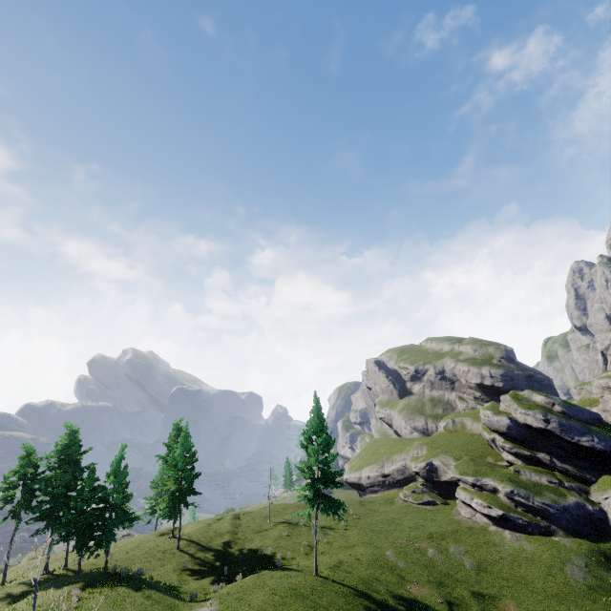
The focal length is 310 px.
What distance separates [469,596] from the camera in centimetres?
2680

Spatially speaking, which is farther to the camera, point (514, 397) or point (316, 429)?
point (514, 397)

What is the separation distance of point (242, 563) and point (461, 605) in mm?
20498

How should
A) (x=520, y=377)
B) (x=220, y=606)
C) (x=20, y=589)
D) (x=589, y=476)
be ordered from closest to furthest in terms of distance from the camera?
(x=220, y=606) < (x=20, y=589) < (x=589, y=476) < (x=520, y=377)

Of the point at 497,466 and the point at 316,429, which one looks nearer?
the point at 316,429

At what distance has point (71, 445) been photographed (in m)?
32.8

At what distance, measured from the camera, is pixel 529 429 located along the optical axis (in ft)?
138

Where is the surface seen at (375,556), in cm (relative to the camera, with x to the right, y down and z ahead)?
(721, 2575, 3139)

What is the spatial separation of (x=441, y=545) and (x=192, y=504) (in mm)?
29000

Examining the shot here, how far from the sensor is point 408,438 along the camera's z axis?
214ft

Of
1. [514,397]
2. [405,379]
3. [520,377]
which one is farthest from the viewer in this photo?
[405,379]

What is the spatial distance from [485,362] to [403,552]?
48759mm

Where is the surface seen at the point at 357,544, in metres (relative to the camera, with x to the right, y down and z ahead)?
(5.82, 26.76, 34.19)

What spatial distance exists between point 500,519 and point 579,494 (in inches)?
401

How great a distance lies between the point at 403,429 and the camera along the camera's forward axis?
226 ft

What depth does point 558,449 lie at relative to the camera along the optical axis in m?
40.5

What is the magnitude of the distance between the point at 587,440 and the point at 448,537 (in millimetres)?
21096

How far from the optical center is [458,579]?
28.7 m

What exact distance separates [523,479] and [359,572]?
25269 millimetres

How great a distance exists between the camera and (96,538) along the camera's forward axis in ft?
94.8

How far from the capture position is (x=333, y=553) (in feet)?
108

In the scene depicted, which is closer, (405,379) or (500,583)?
(500,583)

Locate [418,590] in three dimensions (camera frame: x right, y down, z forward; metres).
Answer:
(9.89, 24.91, 26.70)
